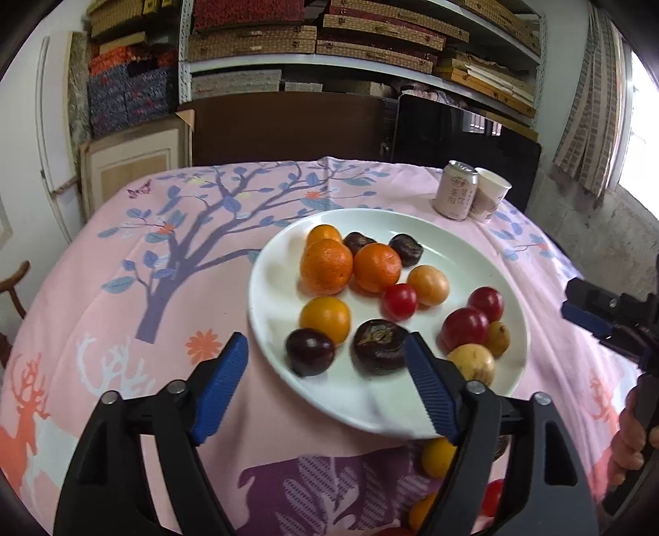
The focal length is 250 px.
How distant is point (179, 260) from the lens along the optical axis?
0.816 ft

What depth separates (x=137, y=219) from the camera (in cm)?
30.8

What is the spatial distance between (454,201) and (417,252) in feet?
0.58

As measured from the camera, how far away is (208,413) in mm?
65

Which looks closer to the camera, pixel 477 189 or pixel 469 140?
pixel 477 189

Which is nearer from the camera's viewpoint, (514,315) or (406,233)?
(514,315)

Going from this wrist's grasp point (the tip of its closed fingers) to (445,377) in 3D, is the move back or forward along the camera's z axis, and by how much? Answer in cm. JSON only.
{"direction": "back", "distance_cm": 5.5}

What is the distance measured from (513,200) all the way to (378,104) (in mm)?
939

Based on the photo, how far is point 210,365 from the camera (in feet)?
0.27

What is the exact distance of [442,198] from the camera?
1.230 ft

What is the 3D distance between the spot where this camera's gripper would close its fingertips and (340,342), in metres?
0.04

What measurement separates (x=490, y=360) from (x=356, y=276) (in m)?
0.13

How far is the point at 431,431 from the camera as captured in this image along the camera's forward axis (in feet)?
0.36

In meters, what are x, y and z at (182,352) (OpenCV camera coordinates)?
(-0.114, 0.064, 0.172)

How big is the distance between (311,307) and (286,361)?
40mm

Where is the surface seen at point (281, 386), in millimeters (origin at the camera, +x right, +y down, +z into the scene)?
(-31, 80, 163)

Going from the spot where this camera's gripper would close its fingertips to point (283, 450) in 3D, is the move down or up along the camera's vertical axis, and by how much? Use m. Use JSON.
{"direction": "down", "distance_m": 0.078}

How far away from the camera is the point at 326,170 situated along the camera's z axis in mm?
457

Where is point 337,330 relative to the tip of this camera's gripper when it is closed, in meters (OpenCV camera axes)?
(0.008, 0.004, 0.031)

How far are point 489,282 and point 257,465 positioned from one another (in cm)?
27.1

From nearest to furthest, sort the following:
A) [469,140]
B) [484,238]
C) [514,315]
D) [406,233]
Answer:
[514,315] < [406,233] < [484,238] < [469,140]

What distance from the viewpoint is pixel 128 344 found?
0.542 feet

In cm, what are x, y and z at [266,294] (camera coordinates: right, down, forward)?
(-4.6, 1.8, 19.4)

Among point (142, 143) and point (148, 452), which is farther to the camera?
point (142, 143)

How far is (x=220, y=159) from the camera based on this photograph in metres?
0.93

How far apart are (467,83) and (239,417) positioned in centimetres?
136.7

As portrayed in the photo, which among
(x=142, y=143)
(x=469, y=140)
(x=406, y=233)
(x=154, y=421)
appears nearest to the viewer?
(x=154, y=421)
